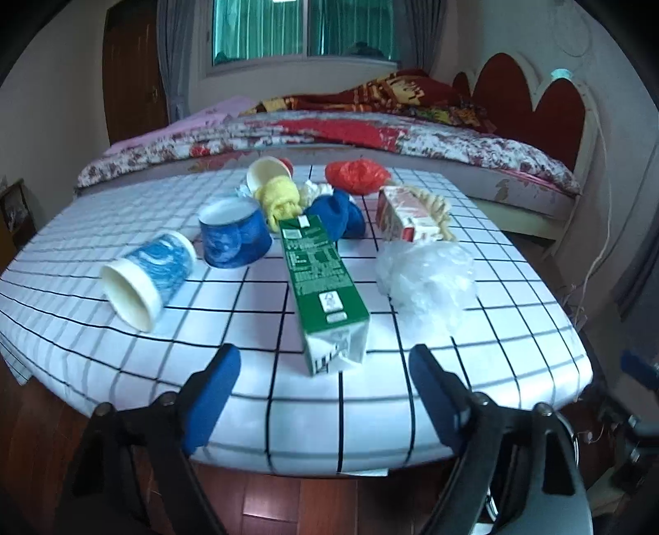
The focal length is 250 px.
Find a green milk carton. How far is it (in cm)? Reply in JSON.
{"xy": [319, 283], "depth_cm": 15.2}
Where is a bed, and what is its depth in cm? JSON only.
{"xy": [370, 135], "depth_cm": 54.6}
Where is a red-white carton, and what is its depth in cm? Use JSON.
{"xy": [406, 215], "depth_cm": 22.7}
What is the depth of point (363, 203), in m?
0.366
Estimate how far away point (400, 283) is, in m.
0.175
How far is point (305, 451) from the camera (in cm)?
12.9
